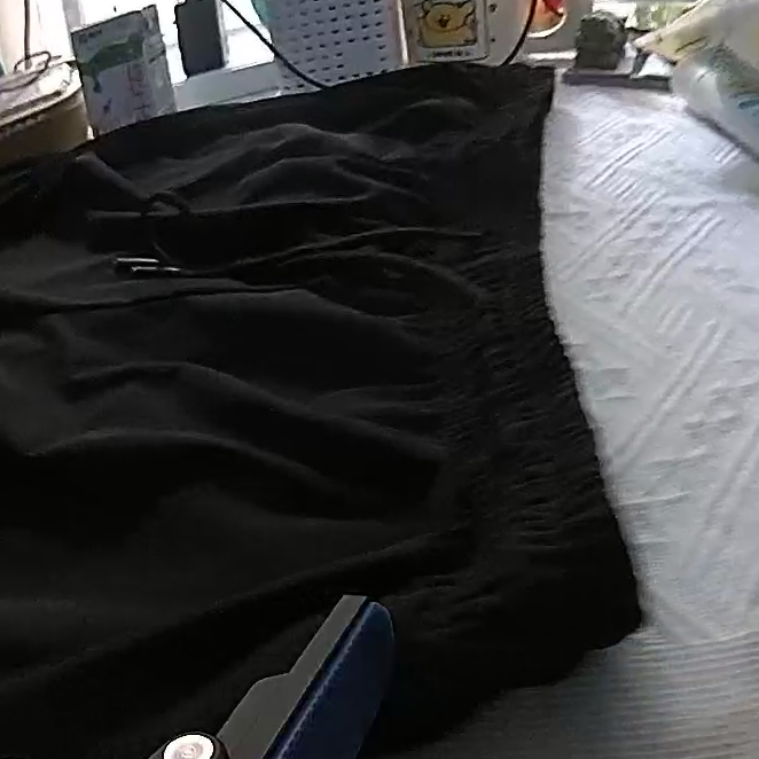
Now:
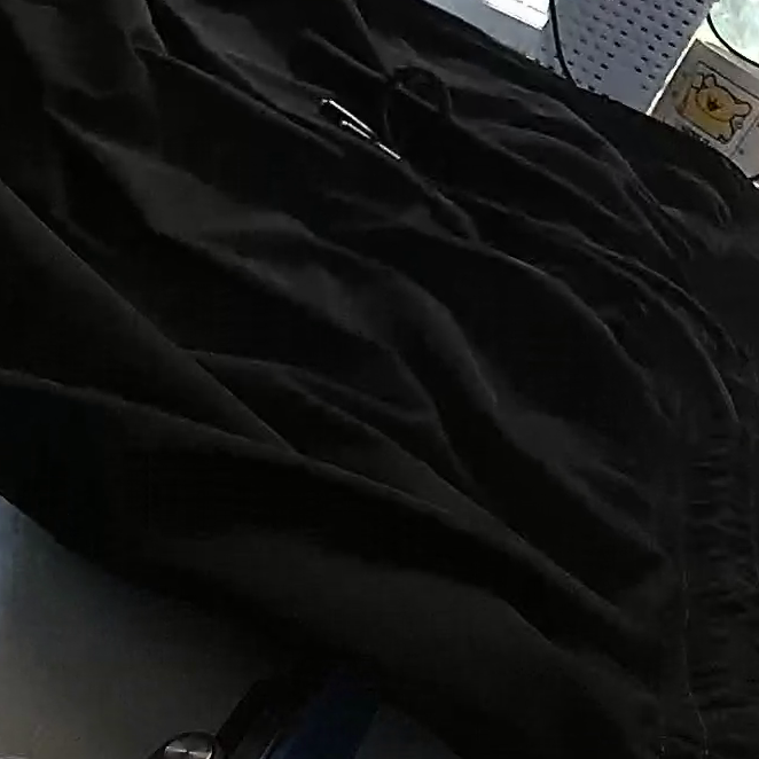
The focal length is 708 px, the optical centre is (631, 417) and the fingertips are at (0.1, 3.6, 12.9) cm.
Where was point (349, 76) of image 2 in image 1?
[127, 226]
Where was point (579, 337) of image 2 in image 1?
[337, 328]
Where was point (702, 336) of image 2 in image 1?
[435, 242]
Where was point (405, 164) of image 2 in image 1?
[183, 272]
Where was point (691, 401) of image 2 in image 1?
[451, 307]
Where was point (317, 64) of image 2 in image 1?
[106, 232]
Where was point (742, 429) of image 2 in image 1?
[495, 299]
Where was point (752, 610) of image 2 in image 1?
[530, 444]
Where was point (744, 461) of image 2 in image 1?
[504, 323]
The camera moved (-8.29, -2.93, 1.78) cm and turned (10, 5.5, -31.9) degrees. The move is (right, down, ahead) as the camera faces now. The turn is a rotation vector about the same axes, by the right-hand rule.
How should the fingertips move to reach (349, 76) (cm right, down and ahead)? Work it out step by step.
In image 1: (127, 226)
Lens distortion: too large to triangulate
Estimated depth ≈ 26.0 cm
Right of the camera ≈ -12.1 cm
Down from the camera ≈ -14.6 cm
Offset = (right, down, depth) − fingertips = (-12.1, -14.6, 26.0) − (0.1, 3.6, 12.9) = (-12.2, -18.2, 13.1) cm
If I closed now, would that point be between the fingertips? no
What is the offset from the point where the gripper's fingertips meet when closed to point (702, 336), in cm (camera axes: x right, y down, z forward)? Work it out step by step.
In image 1: (435, 242)
Lens distortion: small
Corrected for the turn = (435, 242) rotated by (-10, -5.5, 31.9) degrees = (461, 267)
Parallax in x = 461 − 702 = -241 px
Pixels from centre = 461 − 631 = -170 px
Depth = (focal length × move right − pixels from centre × move ahead) ÷ parallax = (708 × (-8.29) − (-170) × 1.78) ÷ (-241) = (-5869.32 − (-302.6)) ÷ (-241) = -5566.72 ÷ (-241) = 23.1 cm
Right of the camera = (x − centre x) × depth ÷ focal length = (702 − 631) × 23.1 ÷ 708 = 2.3 cm
Down from the camera = (y − centre y) × depth ÷ focal length = (336 − 417) × 23.1 ÷ 708 = -2.6 cm
Offset = (right, down, depth) − fingertips = (2.3, -2.6, 23.1) − (0.1, 3.6, 12.9) = (2.2, -6.2, 10.2) cm
If I closed now, would that point be between the fingertips? no
